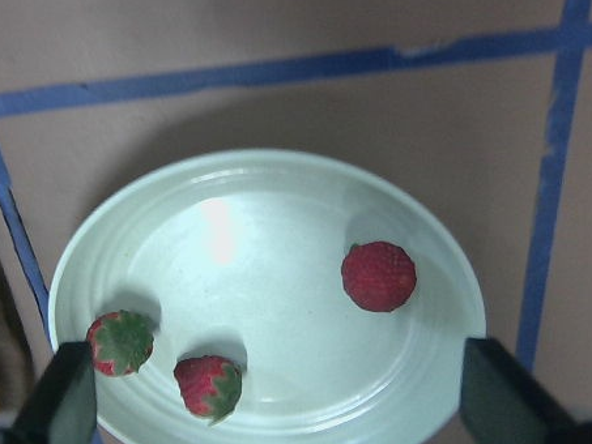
(1) Looking at the strawberry at <377, 270> and the plate at <226, 244>, which would measure shorter in length if you took a ruler to it?
Solution: strawberry
(2) For the plate at <226, 244> to end up at the strawberry at <377, 270>, does it shift right or left?
Solution: right
